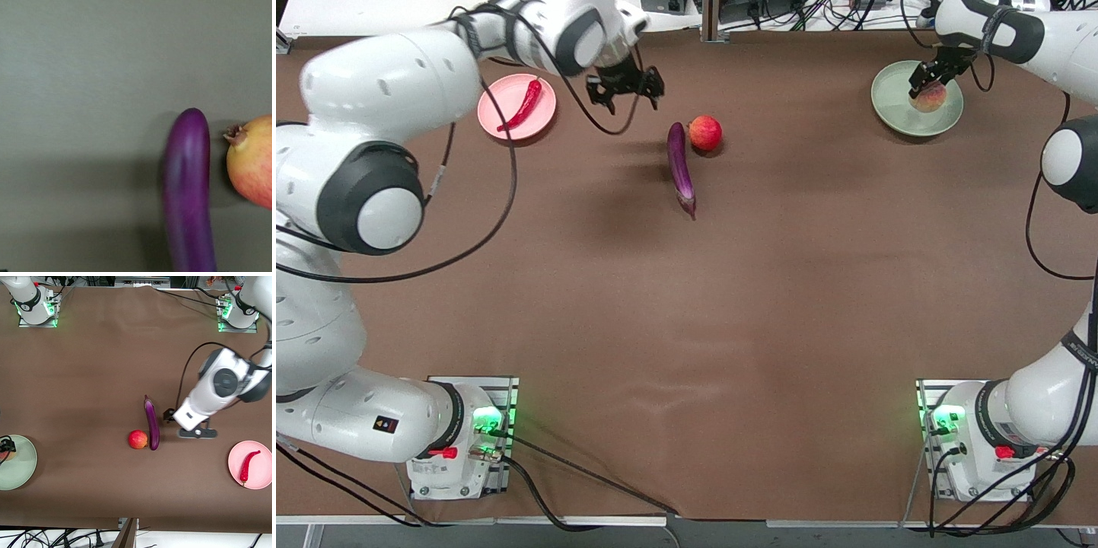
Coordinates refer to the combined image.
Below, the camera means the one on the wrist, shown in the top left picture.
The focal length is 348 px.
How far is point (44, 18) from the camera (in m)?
0.291
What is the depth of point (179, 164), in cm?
28.7
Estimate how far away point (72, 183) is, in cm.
30.6
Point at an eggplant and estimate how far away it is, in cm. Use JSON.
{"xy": [189, 216], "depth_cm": 29.0}
